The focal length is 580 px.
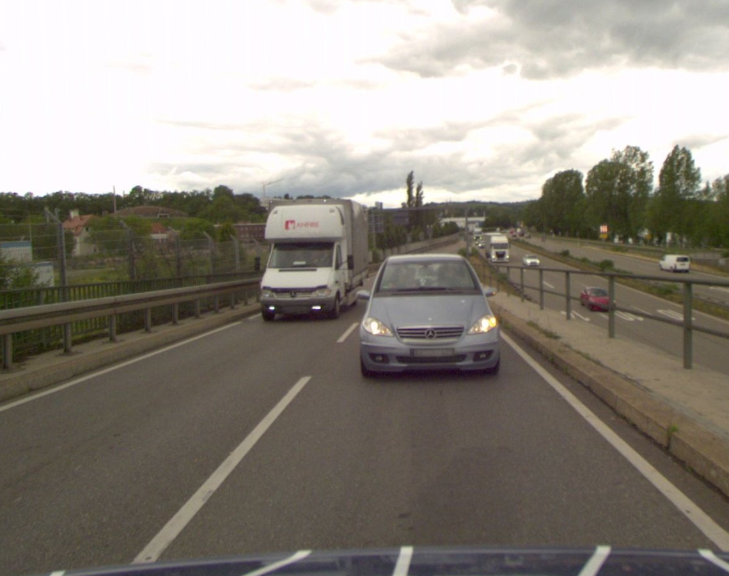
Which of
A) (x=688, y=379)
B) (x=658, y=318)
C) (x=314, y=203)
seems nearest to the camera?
(x=688, y=379)

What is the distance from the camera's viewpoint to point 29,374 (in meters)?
8.60

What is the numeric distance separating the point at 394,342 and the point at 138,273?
8257 mm

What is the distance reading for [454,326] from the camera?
7.15 m

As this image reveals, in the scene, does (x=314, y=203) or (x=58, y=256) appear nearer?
(x=58, y=256)

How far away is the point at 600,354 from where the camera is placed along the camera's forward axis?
8.16 metres

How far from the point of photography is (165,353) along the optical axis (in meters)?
11.1

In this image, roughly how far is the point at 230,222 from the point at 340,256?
13.0 m

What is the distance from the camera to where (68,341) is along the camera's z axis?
30.6ft

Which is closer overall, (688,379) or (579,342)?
(688,379)

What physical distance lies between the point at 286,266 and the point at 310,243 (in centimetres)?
133

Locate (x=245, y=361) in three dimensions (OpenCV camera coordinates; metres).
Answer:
(-1.94, 1.19, 9.87)

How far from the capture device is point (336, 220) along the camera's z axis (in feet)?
50.0

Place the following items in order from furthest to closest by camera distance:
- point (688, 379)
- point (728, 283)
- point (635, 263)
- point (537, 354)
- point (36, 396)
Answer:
point (635, 263), point (728, 283), point (537, 354), point (36, 396), point (688, 379)

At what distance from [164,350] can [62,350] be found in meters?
2.11

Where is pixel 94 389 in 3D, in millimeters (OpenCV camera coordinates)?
(-3516, 1316, 8049)

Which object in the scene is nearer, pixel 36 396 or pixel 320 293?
pixel 36 396

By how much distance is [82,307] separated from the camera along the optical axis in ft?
35.5

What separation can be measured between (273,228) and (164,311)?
3349 millimetres

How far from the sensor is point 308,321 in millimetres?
15421

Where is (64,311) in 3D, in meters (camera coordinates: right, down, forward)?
(-5.17, 0.37, 10.60)

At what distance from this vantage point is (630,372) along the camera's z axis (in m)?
6.96

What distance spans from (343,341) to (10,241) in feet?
19.0
